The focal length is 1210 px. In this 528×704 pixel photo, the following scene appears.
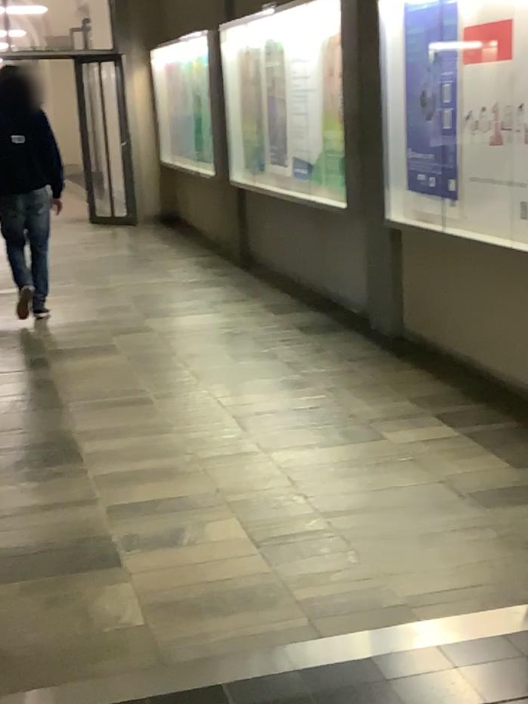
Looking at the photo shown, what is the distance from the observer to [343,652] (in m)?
3.29

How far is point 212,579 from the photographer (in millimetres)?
3864

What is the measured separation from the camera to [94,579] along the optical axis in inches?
154

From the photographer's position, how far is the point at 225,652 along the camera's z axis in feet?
10.9

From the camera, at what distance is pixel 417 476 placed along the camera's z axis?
4.78 meters

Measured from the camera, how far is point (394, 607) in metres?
3.57

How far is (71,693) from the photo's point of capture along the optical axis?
3145 millimetres
